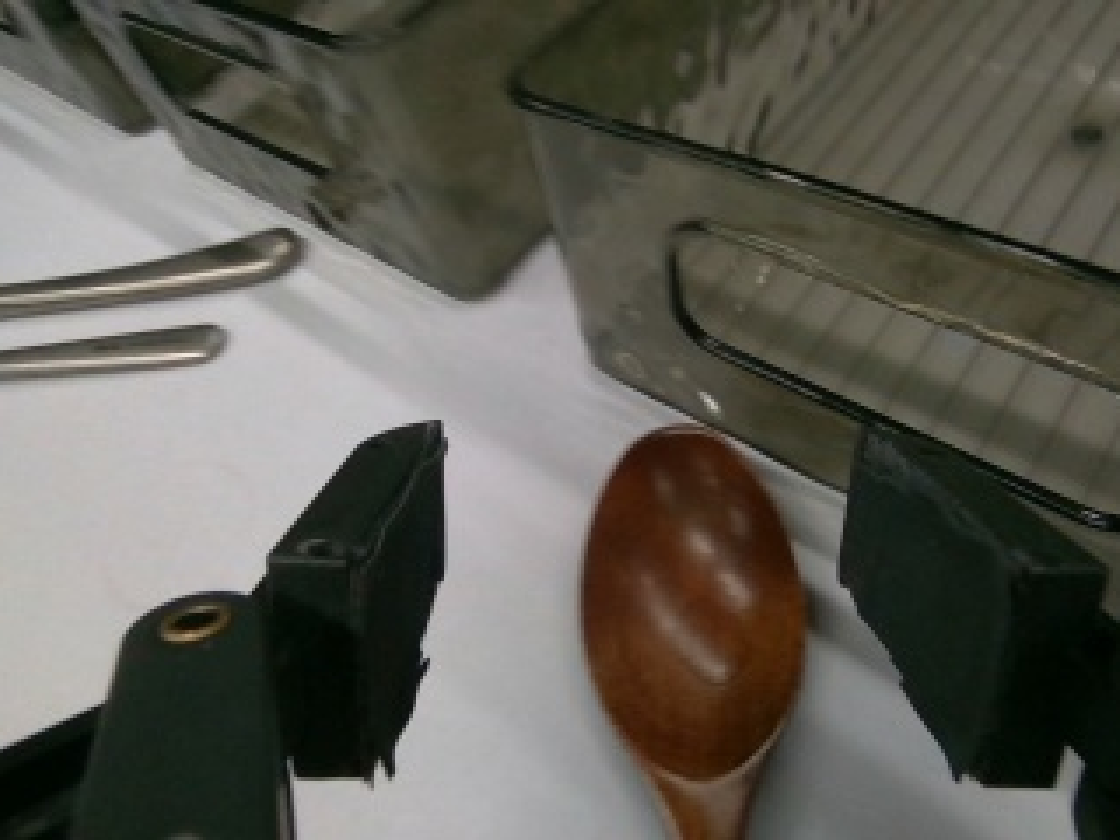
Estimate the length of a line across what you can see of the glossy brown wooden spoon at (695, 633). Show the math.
True span ≈ 4.1 cm
Opposite edges: (582, 633), (806, 633)
Apparent span = 806 - 582 = 224 px
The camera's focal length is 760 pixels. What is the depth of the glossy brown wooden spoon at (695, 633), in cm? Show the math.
Depth = focal length · true span / apparent span = 760 · 4.1 / 224 = 13.9 cm
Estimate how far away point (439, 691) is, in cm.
15.3
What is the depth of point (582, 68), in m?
0.143
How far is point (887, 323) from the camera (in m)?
0.180
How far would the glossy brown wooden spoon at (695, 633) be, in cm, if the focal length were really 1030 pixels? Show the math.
Depth = focal length · true span / apparent span = 1030 · 4.1 / 224 = 18.9 cm
